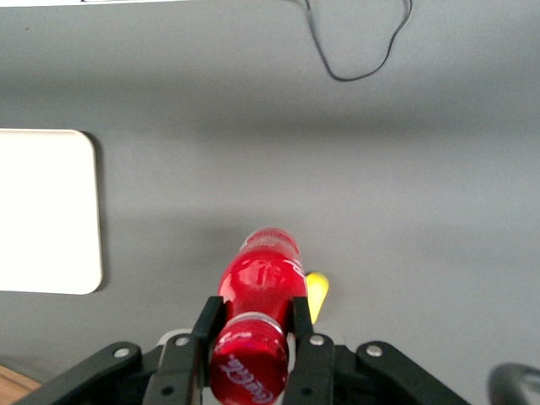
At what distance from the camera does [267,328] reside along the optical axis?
0.373 ft

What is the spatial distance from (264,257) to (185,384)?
88 millimetres

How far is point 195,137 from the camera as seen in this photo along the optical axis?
0.50 m

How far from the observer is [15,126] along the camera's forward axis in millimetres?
514

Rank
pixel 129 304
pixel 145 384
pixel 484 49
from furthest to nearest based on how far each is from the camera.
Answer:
pixel 129 304
pixel 484 49
pixel 145 384

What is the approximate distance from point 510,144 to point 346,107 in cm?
24.6

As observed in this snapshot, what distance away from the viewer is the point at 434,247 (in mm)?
495

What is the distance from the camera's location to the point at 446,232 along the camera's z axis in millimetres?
491

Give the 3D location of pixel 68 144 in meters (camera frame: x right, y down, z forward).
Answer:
(-0.316, -0.091, 0.511)

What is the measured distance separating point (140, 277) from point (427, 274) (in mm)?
458

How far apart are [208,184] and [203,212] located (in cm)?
4.5

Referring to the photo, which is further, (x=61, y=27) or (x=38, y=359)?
(x=38, y=359)

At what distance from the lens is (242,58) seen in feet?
1.56

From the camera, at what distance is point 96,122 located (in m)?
0.50

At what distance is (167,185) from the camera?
20.07 inches

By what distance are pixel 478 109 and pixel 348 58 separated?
20.3 cm

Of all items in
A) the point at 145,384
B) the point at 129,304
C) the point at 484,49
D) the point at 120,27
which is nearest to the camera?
the point at 145,384

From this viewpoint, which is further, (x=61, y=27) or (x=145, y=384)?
(x=61, y=27)

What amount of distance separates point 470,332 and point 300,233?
1.031 feet

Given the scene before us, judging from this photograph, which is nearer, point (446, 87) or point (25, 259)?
point (446, 87)

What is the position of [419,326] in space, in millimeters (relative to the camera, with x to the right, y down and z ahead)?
(239, 198, 514)

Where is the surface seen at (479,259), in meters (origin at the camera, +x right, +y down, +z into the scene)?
(0.322, 0.088, 0.493)

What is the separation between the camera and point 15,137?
51.6 centimetres
